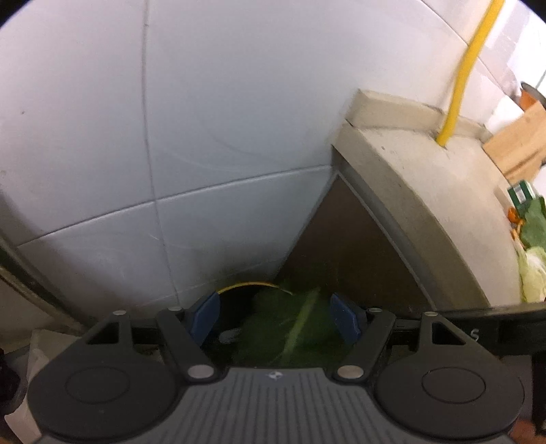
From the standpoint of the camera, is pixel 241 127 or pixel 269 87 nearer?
pixel 269 87

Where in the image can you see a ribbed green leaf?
[290, 324]

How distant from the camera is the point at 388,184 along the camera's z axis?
232mm

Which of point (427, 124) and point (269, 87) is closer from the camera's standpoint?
point (269, 87)

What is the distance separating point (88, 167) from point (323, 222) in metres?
0.312

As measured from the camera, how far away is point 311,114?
8.91 inches

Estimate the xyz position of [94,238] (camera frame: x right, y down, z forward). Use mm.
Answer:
(-181, 4, 208)

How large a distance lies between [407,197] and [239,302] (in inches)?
13.23

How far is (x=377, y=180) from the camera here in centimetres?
24.2

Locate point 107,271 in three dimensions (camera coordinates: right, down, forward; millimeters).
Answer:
(-204, 44, 258)

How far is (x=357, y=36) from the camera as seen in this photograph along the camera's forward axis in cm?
16.2

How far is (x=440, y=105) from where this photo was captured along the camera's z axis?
0.303m

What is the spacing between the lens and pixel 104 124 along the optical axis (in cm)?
13.3

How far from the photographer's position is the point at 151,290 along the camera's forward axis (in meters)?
0.351

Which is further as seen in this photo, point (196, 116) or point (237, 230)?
point (237, 230)

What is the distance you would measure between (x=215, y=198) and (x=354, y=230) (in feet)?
0.586

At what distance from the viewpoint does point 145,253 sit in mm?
275

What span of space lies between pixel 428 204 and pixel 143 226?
0.281 meters
